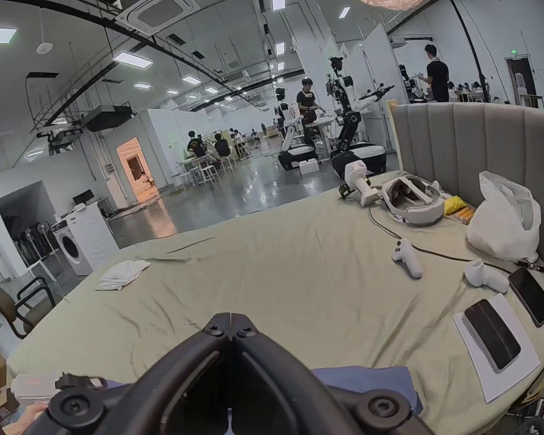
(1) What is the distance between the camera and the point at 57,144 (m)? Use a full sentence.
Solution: In this image, the depth of the point at 57,144 is roughly 4.898 metres.
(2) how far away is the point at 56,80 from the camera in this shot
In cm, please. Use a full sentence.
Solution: Measured from the camera, the point at 56,80 is 370.4 centimetres away.
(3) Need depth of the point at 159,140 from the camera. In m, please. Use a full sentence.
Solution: Seen from the camera, the point at 159,140 lies at a depth of 6.304 metres.
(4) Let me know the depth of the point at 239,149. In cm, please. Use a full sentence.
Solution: The point at 239,149 appears at a camera distance of 717.1 centimetres.
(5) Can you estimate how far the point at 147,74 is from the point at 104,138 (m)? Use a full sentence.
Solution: Going straight from the point at 104,138 to the point at 147,74 covers 2.822 metres.
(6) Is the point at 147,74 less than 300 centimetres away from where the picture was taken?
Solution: nope
